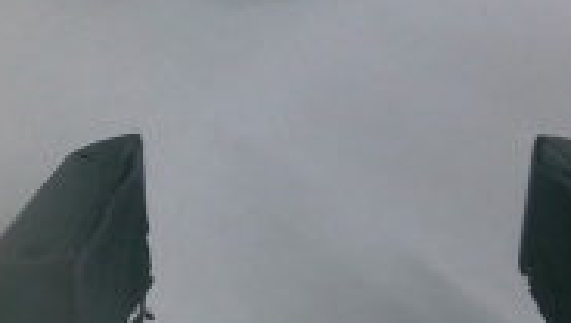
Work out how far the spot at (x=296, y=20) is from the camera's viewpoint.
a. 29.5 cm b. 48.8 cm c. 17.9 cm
c
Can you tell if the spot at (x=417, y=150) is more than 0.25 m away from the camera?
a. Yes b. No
b
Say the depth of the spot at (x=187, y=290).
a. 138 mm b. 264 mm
a
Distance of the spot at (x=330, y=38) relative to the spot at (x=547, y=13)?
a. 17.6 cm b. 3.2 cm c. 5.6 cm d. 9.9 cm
c
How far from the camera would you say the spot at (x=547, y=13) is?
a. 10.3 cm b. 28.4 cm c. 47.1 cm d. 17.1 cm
d
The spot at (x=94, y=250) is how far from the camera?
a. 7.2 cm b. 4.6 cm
a
